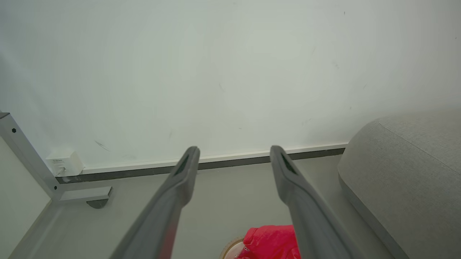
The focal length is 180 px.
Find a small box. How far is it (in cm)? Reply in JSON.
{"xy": [65, 162], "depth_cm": 65.0}
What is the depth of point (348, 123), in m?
0.810
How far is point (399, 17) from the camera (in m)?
0.584
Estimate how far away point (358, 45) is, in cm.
62.0
